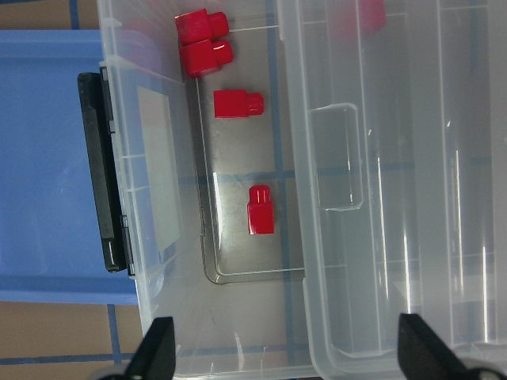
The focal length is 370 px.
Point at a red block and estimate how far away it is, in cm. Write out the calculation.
Location: (259, 209)
Edges: (260, 185), (260, 233)
Apparent size = 233 - 185 = 48 px
Physical size ≈ 5.8 cm
Distance = focal length * physical size / apparent size = 370 * 5.8 / 48 = 44.7 cm
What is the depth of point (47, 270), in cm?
48.8
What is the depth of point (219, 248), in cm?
47.9
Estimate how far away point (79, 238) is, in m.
0.480
